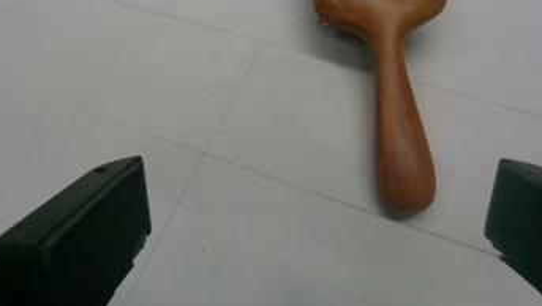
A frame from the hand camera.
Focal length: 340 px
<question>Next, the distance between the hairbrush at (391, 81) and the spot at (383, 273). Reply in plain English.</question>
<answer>Straight line: 4.0 in.</answer>
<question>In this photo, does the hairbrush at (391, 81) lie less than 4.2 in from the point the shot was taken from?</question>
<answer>No</answer>
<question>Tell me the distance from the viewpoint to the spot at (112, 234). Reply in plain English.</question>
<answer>It's about 3.0 in away.</answer>
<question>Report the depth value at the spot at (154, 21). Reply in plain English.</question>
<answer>Somewhere near 10.1 in.</answer>
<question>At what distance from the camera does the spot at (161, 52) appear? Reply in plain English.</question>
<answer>Depth: 9.6 in.</answer>
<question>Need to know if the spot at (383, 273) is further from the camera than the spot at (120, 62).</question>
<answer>No</answer>
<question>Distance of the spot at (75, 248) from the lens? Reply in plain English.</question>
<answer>Close to 2.6 in.</answer>
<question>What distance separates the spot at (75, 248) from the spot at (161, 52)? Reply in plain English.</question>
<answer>The distance is about 8.0 in.</answer>
